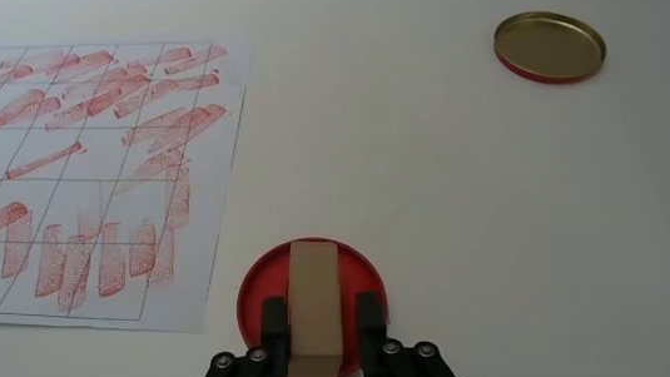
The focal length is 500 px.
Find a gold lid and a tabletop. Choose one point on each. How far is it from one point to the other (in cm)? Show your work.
Gold lid: pixel (549, 45), depth ≈ 30.9 cm
Tabletop: pixel (471, 197), depth ≈ 25.1 cm
Offset across the image ≈ 11.7 cm
Depth offset = 30.9 − 25.1 = 5.8 cm
Distance = √(offset across the image² + depth offset²) = √(11.7² + 5.8²) = 13.1 cm
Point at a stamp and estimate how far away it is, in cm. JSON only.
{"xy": [314, 308], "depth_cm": 16.4}
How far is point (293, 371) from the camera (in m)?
0.165
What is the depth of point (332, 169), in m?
0.265
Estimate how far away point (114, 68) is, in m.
0.319
